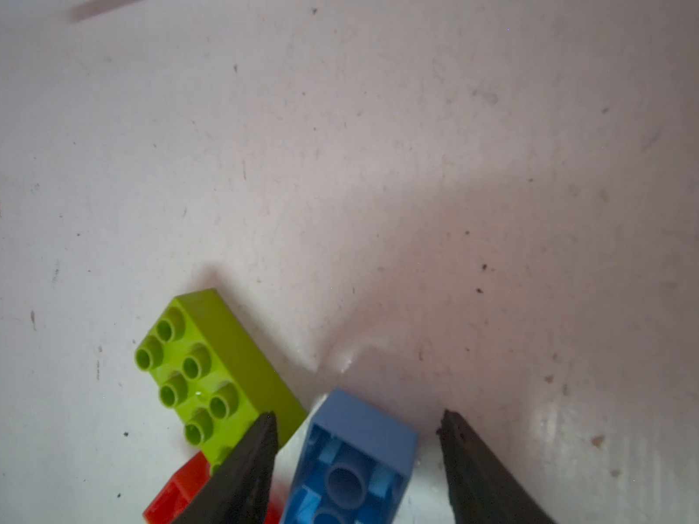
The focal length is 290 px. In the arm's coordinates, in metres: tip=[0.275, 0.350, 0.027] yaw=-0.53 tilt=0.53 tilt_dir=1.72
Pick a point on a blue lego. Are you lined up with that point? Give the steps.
Blue lego: pixel (376, 470)
Going straight down, the gripper lands at: (352, 427)
Gap right in the picture ≈ 0.010 m
Gap up in the picture ≈ -0.009 m
Picture right, in the arm's axes = (cos(yaw), sin(yaw)) = (cos(-0.53), sin(-0.53)) = (0.863, -0.506)
Picture up, in the arm's axes = (-sin(yaw), cos(yaw)) = (0.506, 0.863)
Move = gap right × picture right + gap up × picture up = 0.010 × (0.863, -0.506) + (-0.009) × (0.506, 0.863) = (0.004, -0.013) m
New position = tip + move = (0.275, 0.350) + (0.004, -0.013) = (0.279, 0.337) m
Distance to move = √(0.004² + (-0.013)²) = 0.014 m
Lined up (within 0.02 m)? 0.014 < 0.02, so yes
